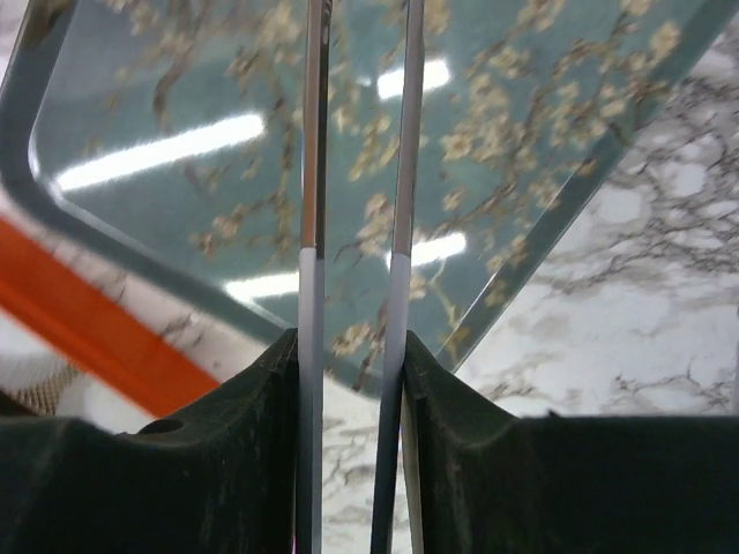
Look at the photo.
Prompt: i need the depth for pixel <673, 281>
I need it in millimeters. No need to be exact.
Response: Around 307mm

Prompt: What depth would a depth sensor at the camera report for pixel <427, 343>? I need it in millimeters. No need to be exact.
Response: Around 311mm

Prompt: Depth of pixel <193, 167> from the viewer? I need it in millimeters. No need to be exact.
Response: Around 266mm

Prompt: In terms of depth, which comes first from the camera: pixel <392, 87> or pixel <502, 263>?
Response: Pixel <392, 87>

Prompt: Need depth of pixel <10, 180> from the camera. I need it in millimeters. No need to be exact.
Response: Around 257mm

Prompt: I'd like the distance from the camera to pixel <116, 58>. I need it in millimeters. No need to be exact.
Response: Around 245mm

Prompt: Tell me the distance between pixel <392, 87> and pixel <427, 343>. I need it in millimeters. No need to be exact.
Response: Around 165mm

